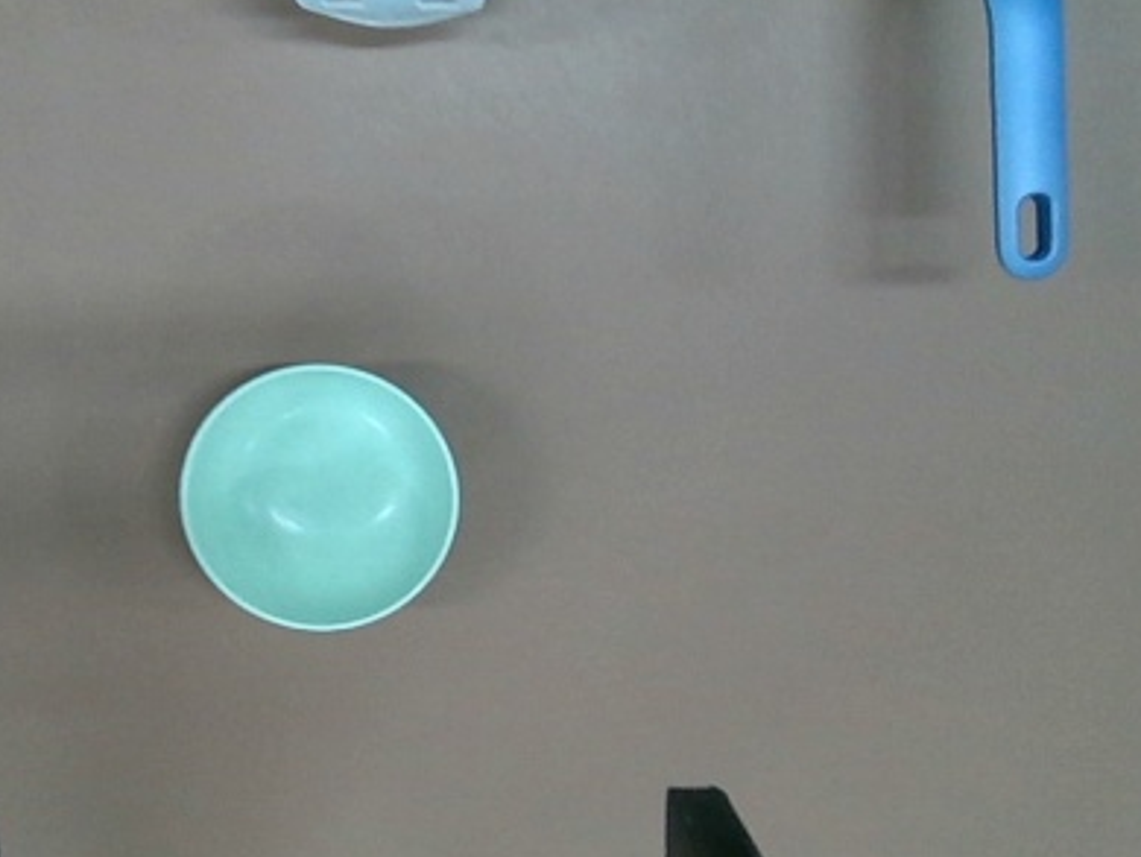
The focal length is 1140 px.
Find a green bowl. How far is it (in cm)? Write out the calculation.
Position in the image: (320, 481)
Edges: (182, 498), (457, 498)
Size in pixels = 457 - 182 = 275 px
Actual size ≈ 13.8 cm
Depth = focal length × actual size / size in pixels = 1140 × 13.8 / 275 = 57.2 cm
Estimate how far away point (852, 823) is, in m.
0.63
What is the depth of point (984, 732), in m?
0.62
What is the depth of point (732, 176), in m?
0.56
